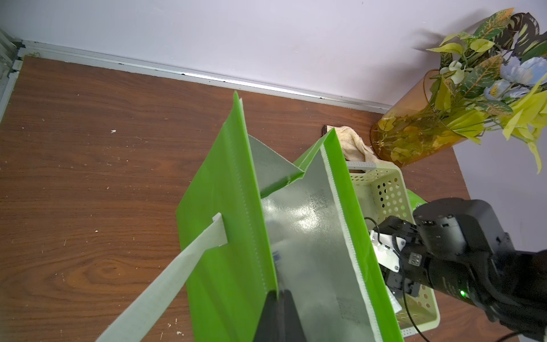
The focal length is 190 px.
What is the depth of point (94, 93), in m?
0.38
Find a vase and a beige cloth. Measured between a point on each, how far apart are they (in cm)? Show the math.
Vase: at (411, 133), depth: about 45.9 cm
Beige cloth: at (357, 152), depth: about 49.8 cm
Offset across the image: about 11.7 cm
Depth offset = 49.8 - 45.9 = 3.9 cm
Distance = sqrt(offset across the image^2 + depth offset^2) = sqrt(11.7^2 + 3.9^2) = 12.3 cm
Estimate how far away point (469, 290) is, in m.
0.21
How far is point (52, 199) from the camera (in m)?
0.31
